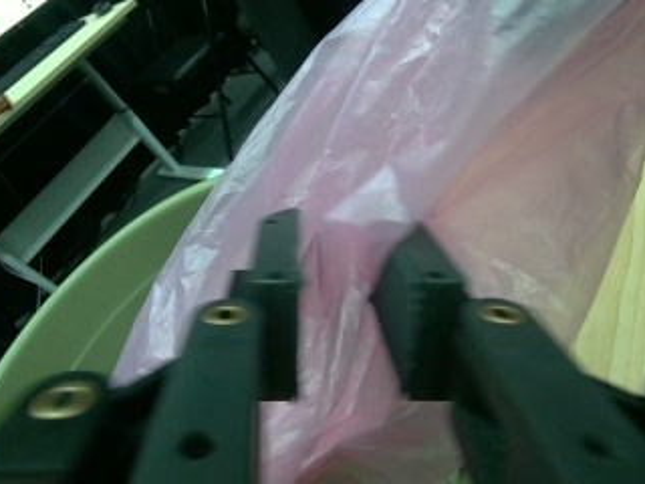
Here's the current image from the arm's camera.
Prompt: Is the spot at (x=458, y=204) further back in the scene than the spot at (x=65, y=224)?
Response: No.

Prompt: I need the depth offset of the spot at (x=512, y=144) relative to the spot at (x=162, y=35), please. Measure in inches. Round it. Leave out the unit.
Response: -72

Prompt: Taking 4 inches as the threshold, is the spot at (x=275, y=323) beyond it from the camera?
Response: No.

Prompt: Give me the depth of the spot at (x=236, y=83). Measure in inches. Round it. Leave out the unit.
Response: 88

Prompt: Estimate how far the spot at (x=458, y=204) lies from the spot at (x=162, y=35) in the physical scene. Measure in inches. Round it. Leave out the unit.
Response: 86

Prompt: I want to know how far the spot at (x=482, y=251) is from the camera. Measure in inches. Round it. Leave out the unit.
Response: 4

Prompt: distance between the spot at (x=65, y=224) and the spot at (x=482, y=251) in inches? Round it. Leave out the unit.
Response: 84

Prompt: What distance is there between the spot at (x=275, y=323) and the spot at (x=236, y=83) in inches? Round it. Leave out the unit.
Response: 93

